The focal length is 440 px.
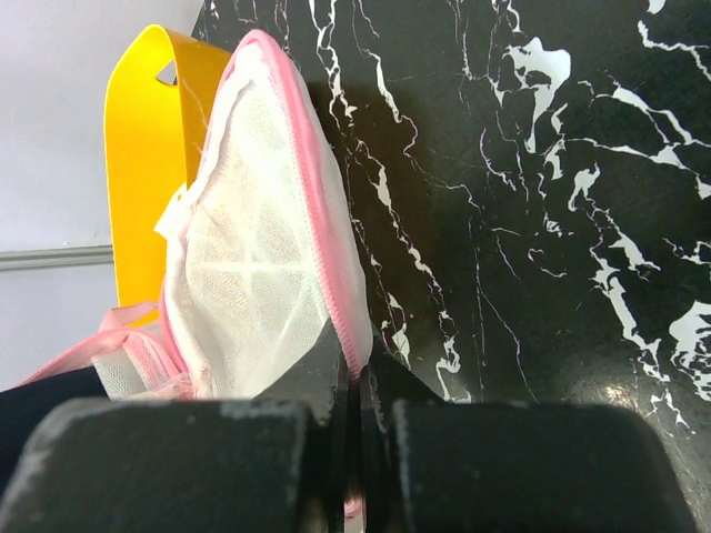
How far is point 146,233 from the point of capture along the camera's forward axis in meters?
0.442

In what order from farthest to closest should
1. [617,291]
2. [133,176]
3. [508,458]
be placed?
1. [133,176]
2. [617,291]
3. [508,458]

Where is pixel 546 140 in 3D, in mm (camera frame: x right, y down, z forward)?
(95, -67, 220)

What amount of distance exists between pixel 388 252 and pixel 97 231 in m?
0.788

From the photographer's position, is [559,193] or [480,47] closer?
[559,193]

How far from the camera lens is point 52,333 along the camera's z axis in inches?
31.97

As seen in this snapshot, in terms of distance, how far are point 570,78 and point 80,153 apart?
70.0 centimetres

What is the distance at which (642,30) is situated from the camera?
185 mm

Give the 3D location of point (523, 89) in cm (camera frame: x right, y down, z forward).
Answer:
(8.6, -9.5, 22.6)

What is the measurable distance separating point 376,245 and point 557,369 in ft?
0.487

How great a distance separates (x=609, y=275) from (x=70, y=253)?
0.976 m

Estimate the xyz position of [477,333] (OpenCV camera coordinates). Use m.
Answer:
(0.071, 0.038, 0.262)

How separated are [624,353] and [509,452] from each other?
206 millimetres

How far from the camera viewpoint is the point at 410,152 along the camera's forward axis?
28.8cm

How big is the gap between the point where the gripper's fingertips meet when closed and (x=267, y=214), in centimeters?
6.9

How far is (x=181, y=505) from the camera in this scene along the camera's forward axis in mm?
30

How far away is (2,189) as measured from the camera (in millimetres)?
672

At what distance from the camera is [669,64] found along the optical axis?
17.9cm

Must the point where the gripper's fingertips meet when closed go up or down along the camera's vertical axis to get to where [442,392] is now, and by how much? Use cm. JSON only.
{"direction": "down", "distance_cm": 6.1}

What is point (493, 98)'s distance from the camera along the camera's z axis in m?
0.240

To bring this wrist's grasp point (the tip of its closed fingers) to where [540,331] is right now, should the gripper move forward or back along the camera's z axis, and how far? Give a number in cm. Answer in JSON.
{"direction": "forward", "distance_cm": 8.3}

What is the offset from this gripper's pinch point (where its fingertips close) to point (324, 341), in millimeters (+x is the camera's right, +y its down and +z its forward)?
(-7, -1, -35)

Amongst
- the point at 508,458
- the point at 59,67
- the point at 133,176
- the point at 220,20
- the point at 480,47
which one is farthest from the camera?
the point at 59,67

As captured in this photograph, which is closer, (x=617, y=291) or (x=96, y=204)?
(x=617, y=291)

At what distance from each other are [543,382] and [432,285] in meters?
0.089

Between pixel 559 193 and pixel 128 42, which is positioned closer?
pixel 559 193

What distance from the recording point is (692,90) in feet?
0.571
